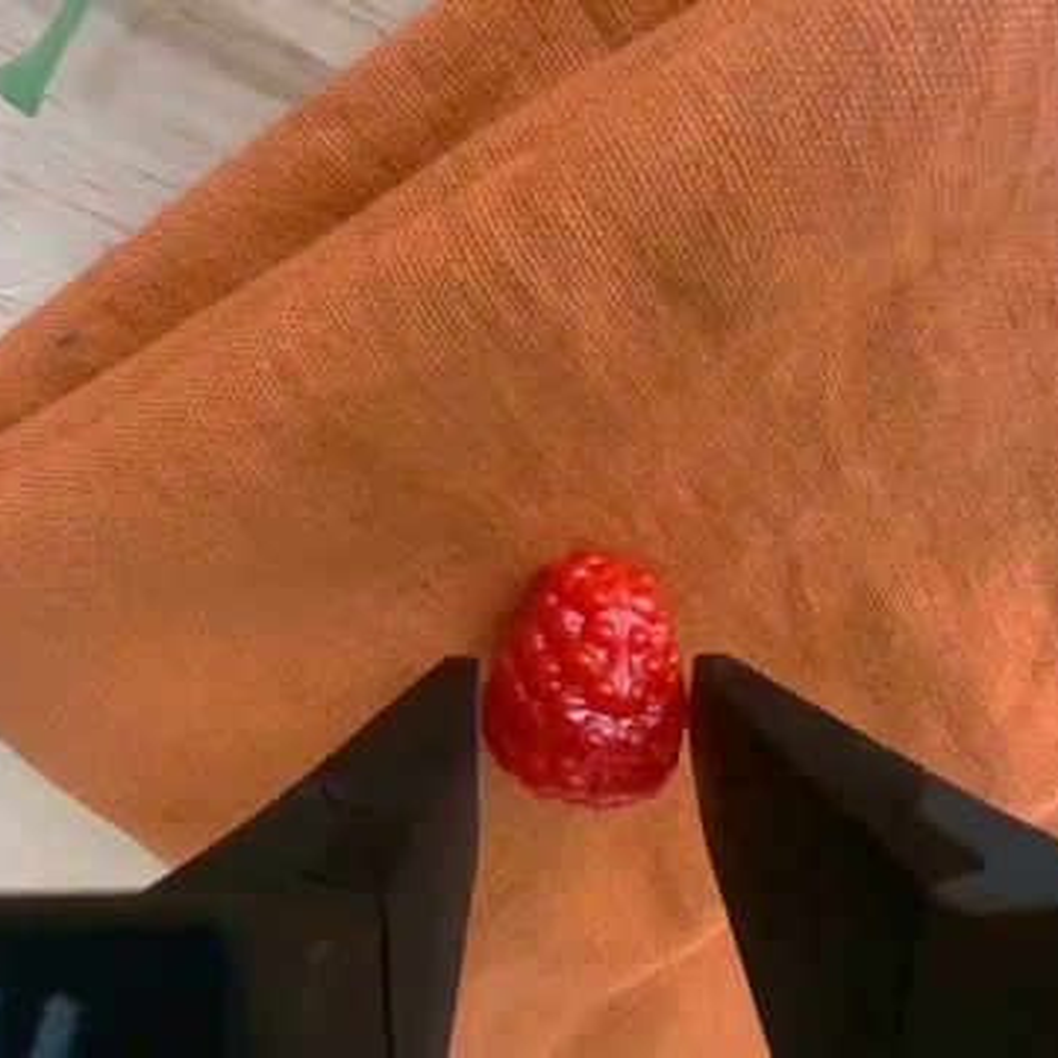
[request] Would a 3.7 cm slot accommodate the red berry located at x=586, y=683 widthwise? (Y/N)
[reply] Y
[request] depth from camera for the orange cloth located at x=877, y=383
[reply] roughly 9.5 cm
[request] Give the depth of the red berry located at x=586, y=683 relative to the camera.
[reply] roughly 9.9 cm
